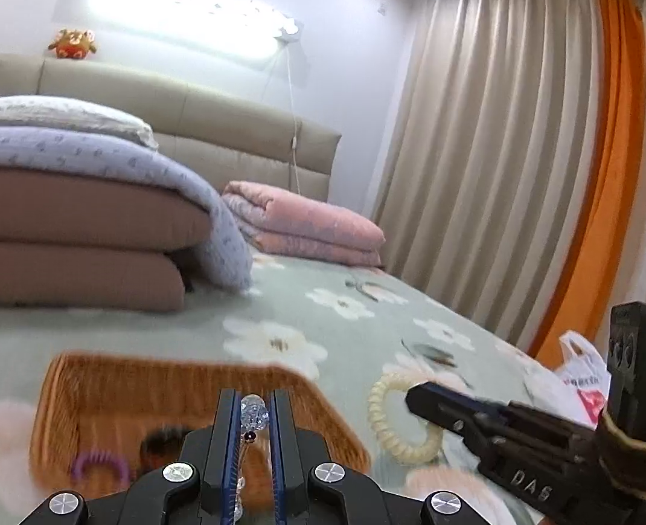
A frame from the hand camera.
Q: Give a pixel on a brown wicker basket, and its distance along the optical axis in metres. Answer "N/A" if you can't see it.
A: (121, 384), 0.33 m
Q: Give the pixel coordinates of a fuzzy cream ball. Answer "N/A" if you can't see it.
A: N/A
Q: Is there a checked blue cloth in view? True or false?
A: false
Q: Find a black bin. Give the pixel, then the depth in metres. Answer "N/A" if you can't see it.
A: N/A
